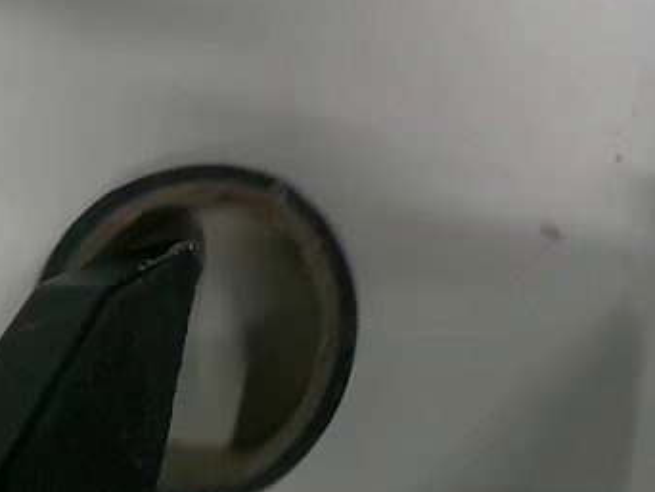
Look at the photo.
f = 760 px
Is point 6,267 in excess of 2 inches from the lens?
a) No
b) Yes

b) Yes

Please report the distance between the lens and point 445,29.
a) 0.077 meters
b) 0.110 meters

b) 0.110 meters

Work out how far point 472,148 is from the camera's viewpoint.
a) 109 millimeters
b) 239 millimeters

a) 109 millimeters

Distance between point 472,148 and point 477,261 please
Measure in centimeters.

1.7 centimeters

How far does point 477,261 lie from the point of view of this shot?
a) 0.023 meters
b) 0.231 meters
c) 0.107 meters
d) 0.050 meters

c) 0.107 meters

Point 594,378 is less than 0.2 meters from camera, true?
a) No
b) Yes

b) Yes

